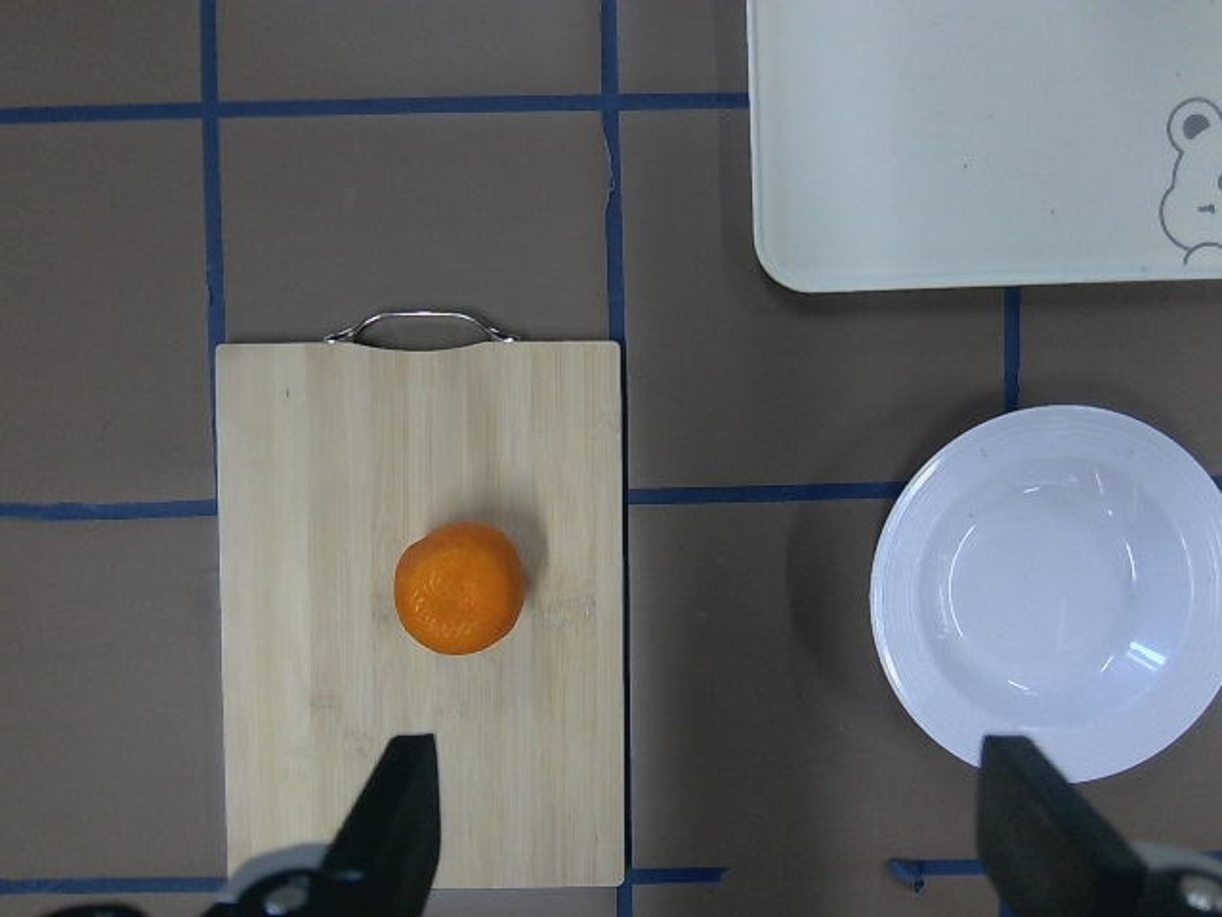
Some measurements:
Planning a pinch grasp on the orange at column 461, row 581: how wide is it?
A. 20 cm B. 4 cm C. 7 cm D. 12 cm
C
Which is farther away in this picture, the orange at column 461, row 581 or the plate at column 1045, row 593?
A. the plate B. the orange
A
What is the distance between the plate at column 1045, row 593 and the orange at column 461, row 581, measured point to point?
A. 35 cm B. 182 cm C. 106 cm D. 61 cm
A
